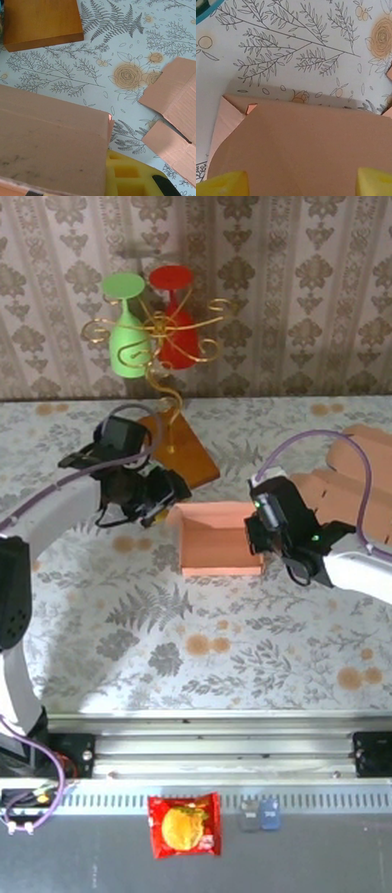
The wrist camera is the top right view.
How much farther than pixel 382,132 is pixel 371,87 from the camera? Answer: 75 millimetres
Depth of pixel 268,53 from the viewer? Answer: 182 millimetres
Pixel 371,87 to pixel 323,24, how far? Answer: 98 millimetres
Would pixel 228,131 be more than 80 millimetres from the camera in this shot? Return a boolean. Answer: True
